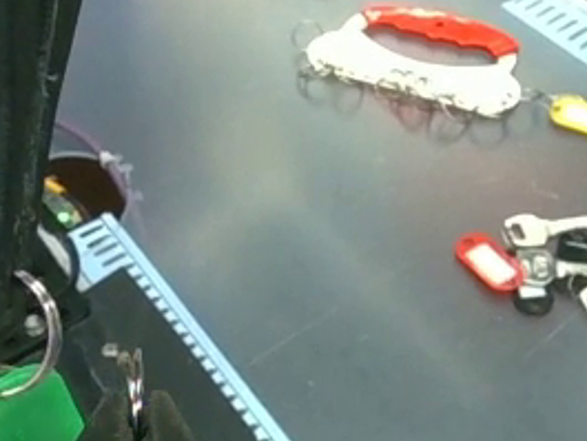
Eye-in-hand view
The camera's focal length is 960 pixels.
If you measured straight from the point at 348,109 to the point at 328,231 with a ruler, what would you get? 11.4cm
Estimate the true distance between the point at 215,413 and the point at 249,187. 17.3cm
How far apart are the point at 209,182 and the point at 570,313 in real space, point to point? 24.1cm
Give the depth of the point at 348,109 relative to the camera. 69.1cm
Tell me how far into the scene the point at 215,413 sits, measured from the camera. 53.2cm
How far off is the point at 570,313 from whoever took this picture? 57.0cm
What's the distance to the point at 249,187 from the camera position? 64.5cm
